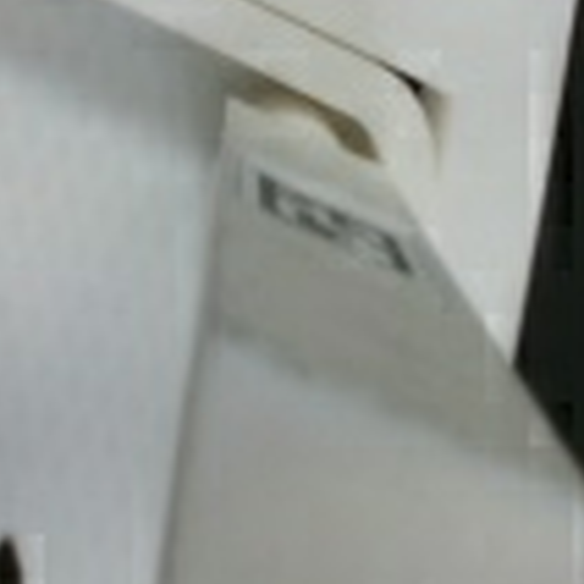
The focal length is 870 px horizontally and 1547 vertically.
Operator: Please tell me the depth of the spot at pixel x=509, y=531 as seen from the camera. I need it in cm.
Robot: The spot at pixel x=509, y=531 sits about 6.3 centimetres away.
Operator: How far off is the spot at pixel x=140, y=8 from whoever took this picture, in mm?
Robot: I'd say 158 millimetres.
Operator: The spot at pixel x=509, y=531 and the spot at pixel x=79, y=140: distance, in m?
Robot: Just about 0.139 metres.
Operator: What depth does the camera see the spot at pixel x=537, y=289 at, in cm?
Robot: Approximately 19.6 centimetres.
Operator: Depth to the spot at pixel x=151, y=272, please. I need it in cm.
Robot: The spot at pixel x=151, y=272 sits about 19.0 centimetres away.
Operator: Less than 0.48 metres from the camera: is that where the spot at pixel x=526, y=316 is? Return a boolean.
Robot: true
